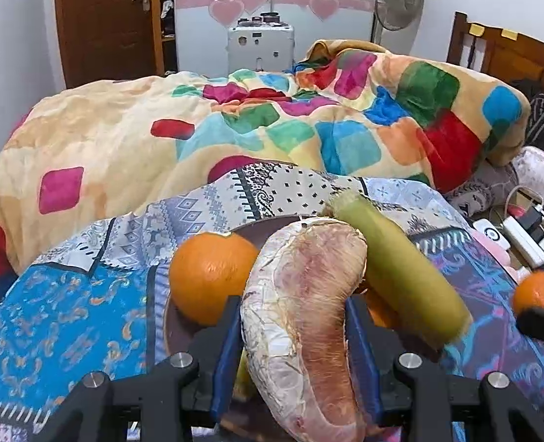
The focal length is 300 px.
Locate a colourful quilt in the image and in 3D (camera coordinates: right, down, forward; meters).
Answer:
(247, 126), at (-0.051, -0.186, 0.574)

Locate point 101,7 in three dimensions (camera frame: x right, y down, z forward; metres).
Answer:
(-1.391, -1.674, 1.645)

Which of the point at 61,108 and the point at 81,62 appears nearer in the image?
the point at 61,108

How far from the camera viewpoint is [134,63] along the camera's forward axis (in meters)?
2.031

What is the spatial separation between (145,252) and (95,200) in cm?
13.1

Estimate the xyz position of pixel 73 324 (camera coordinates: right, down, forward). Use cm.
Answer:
(-16.7, 8.4, 20.1)

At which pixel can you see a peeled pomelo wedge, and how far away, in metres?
(306, 332), 0.105 metres

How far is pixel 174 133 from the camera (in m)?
0.520

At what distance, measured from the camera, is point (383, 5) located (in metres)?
1.247

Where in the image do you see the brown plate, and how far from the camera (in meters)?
[170,327], 0.189 meters

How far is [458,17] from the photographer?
109.1cm

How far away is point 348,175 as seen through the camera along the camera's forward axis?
1.603ft

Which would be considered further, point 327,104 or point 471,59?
point 471,59

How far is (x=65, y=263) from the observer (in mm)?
312

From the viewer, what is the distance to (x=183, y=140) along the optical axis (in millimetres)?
516

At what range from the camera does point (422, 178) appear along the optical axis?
499 millimetres

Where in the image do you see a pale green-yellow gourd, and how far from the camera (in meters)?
(399, 271), 0.154 meters

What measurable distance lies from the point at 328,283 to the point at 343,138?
46.4cm

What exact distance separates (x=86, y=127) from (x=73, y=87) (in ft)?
7.164

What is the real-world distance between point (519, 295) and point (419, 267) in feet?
0.200

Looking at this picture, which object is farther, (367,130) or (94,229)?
(367,130)
